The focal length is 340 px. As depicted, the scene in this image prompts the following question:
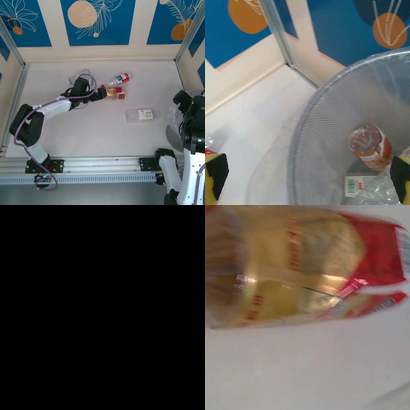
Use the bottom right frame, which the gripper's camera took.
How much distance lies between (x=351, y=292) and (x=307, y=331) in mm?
59

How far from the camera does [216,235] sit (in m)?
0.15

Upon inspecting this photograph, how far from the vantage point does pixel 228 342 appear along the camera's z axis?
0.674 ft

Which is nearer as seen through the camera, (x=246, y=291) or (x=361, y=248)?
(x=246, y=291)

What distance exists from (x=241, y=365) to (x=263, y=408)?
32 mm

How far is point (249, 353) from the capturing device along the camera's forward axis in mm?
214

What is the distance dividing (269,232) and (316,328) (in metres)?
0.11

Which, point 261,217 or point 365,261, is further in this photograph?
point 365,261

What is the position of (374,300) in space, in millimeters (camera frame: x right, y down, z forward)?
(44, -5, 230)

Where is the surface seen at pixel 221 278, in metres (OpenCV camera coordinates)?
(-0.039, -0.013, 0.154)

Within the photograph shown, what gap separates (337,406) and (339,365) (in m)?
0.03

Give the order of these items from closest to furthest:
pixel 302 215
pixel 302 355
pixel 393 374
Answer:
1. pixel 302 215
2. pixel 302 355
3. pixel 393 374

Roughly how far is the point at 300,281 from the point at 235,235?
0.04 meters

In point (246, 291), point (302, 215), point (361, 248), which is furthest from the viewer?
point (361, 248)

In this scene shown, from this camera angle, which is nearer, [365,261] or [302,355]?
[365,261]

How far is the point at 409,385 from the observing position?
318 mm

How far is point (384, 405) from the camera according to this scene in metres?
0.29

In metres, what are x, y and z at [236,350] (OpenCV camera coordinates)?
(-0.043, 0.026, 0.209)

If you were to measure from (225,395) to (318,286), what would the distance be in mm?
84

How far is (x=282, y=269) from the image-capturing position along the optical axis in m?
0.16

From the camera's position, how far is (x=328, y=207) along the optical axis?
0.28 metres

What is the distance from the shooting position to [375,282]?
209 mm

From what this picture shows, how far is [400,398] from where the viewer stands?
0.31 meters
